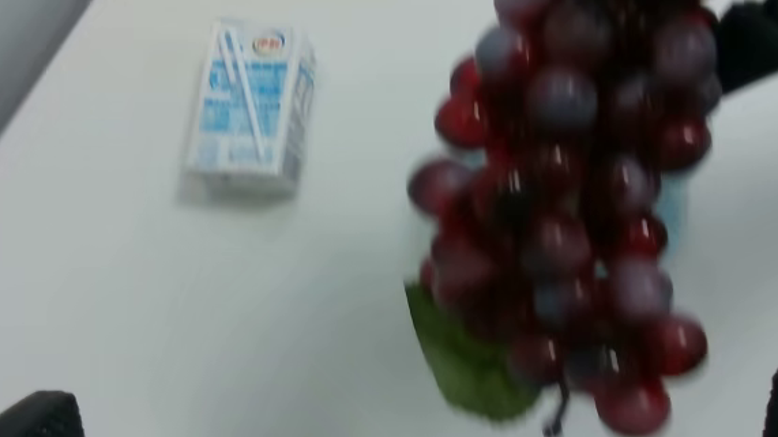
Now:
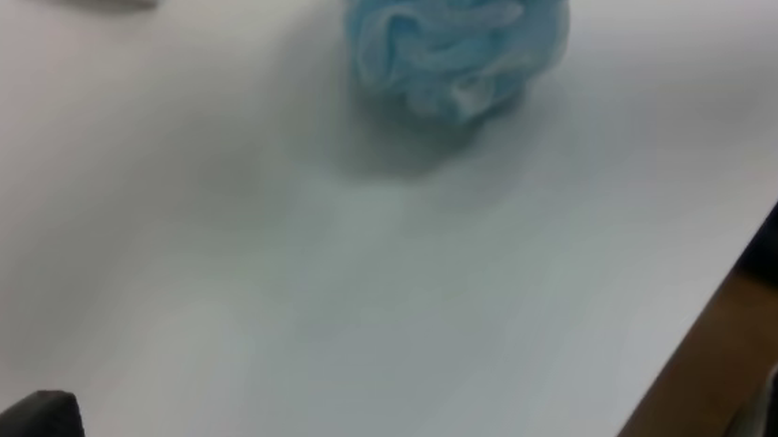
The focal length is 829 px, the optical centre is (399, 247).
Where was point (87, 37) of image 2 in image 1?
[244, 238]
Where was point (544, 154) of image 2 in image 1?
[679, 302]
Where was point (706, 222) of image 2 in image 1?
out of view
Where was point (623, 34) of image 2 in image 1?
[743, 145]
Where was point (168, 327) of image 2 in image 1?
out of view
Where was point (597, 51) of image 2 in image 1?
[718, 171]
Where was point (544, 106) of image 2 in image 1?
[672, 247]
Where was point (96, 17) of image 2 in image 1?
[245, 214]
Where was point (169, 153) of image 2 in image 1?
[343, 351]
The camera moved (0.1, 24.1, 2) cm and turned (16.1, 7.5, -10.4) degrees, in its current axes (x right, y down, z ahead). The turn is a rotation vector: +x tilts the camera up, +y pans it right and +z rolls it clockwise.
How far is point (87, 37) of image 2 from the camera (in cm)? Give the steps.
Match in image 1: (244, 238)
Lens distortion: small
Corrected for the turn = (244, 238) rotated by (-16.1, -7.5, 10.4) degrees = (103, 439)
Shift in y = 439 - 37 = 402 px
Pixels from centre = 439 - 247 = 192 px
Depth = (focal length * move down - pixels from centre * move ahead) / shift = (829 * 24.1 - 192 * 2) / 402 = (19978.9 - 384) / 402 = 19594.9 / 402 = 48.7 cm
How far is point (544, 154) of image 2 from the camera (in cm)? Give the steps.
Match in image 1: (679, 302)
Lens distortion: small
Corrected for the turn = (679, 302) rotated by (-16.1, -7.5, 10.4) degrees = (541, 583)
Shift in y = 583 - 154 = 429 px
Pixels from centre = 583 - 247 = 336 px
Depth = (focal length * move down - pixels from centre * move ahead) / shift = (829 * 24.1 - 336 * 2) / 429 = (19978.9 - 672) / 429 = 19306.9 / 429 = 45.0 cm
